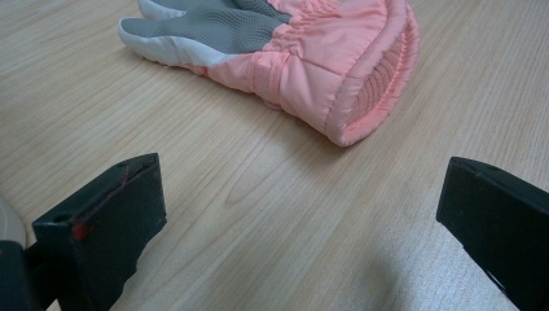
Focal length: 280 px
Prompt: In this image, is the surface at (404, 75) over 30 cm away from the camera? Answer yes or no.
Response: No.

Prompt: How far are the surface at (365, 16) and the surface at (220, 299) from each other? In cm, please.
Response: 14.7 cm.

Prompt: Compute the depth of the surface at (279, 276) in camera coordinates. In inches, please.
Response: 4.5 in.

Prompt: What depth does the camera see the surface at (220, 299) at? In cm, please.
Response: 11.0 cm.

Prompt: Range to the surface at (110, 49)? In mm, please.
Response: 217 mm.

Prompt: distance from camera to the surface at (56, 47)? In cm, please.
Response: 22.5 cm.

